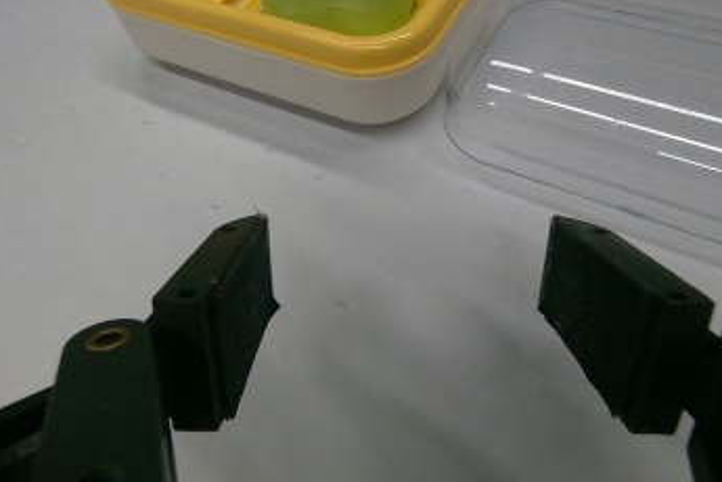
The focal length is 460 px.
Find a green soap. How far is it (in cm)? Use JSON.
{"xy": [348, 5], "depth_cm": 14.6}
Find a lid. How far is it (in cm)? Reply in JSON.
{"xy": [635, 105], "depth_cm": 15.2}
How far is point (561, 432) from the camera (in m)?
0.10
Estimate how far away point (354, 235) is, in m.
0.14
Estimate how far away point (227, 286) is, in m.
0.07
